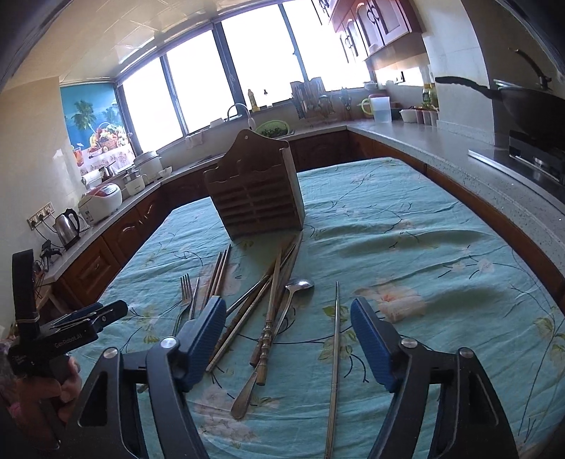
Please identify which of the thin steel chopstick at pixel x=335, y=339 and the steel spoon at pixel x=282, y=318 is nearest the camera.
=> thin steel chopstick
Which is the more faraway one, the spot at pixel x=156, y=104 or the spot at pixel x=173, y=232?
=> spot at pixel x=156, y=104
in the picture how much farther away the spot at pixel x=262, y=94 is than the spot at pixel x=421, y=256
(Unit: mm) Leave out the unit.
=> 1418
